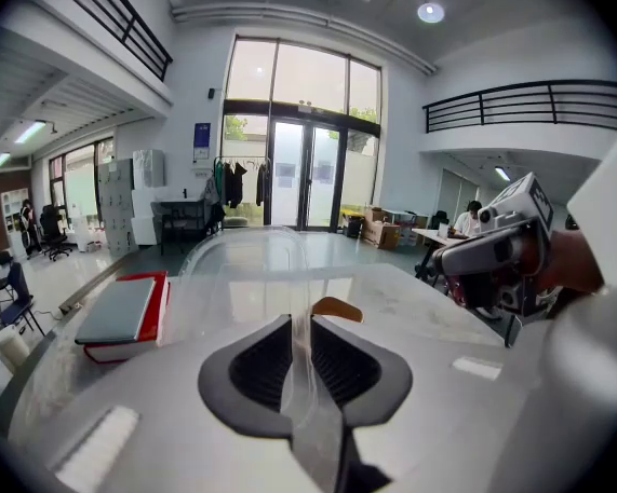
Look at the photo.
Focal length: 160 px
Question: What is the distance between the camera and the tan bowl at [337, 309]?
(a) 0.41 m
(b) 0.19 m
Answer: a

Question: Depth-wise, the surface at [433, 327] or the surface at [338, 206]: which comes first?
(a) the surface at [433, 327]
(b) the surface at [338, 206]
Answer: a

Question: Depth comparison between the surface at [240, 177] and the surface at [331, 187]: which is farther?
(a) the surface at [240, 177]
(b) the surface at [331, 187]
Answer: b

Question: Estimate the distance from the camera to the surface at [341, 206].
(a) 8.83 m
(b) 3.77 m
(c) 5.77 m
Answer: b

Question: Between the surface at [331, 187] and the tan bowl at [337, 309], how far is it?
(a) 5.06 m
(b) 3.51 m
Answer: b

